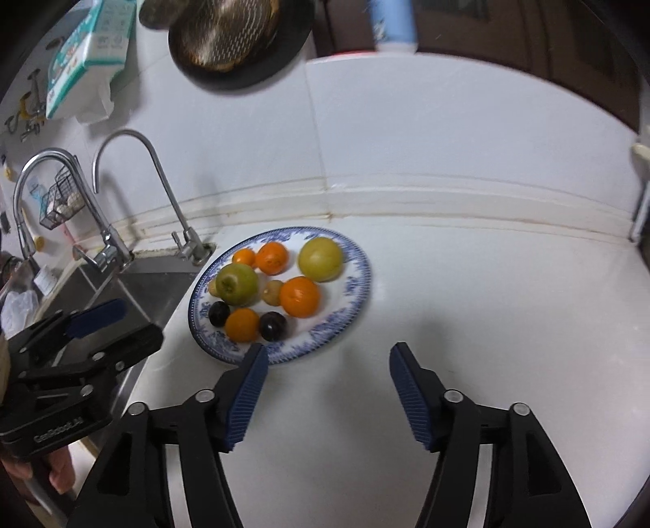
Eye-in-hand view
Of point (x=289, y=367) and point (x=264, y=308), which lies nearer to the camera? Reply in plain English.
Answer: Point (x=289, y=367), I think.
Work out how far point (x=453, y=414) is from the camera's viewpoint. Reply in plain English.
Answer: 6.4 cm, roughly.
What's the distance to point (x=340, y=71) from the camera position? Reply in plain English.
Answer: Its depth is about 23.8 cm.
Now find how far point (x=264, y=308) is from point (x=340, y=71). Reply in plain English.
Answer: The distance is about 30.9 cm.
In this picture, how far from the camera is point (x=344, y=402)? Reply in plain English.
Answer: Somewhere near 18.0 cm.
